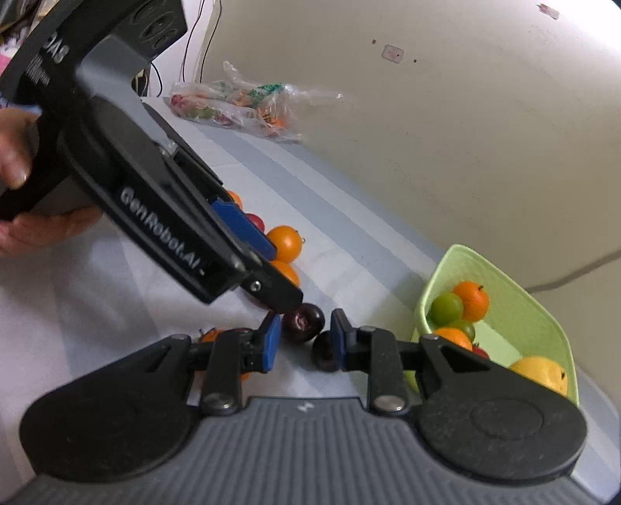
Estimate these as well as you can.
- Camera distance of the spot at (99, 168)? Use inches.
= 2.9
- Which is more close to camera, the spot at (393, 223) or the spot at (295, 98)?
= spot at (393, 223)
- What depth would a depth sensor at the camera report for the spot at (96, 177)? Use inches.
= 2.9
- From where this photo was taken, how far away is the spot at (142, 297)? Use inches.
= 6.8
